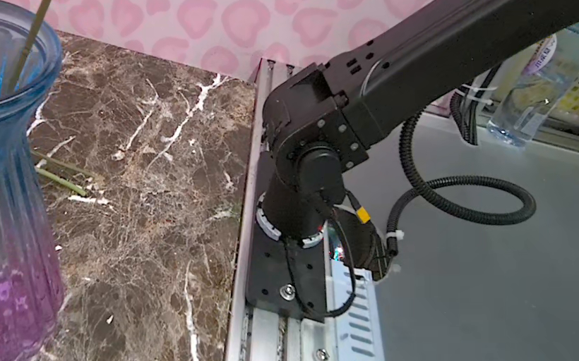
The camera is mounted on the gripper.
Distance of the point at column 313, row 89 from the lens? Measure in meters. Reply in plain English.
Along the camera's viewing axis, the point at column 313, row 89 is 0.411 m out.
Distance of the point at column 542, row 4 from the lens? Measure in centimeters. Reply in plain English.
The estimated depth of the point at column 542, row 4 from the camera is 33.3 cm.
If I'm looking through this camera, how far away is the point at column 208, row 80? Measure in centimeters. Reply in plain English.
The point at column 208, row 80 sits 65.0 cm from the camera.
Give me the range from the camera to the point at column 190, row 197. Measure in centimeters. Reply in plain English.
The point at column 190, row 197 lies at roughly 48.4 cm from the camera.
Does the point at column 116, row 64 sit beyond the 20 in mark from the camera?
yep
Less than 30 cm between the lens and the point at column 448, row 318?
nope
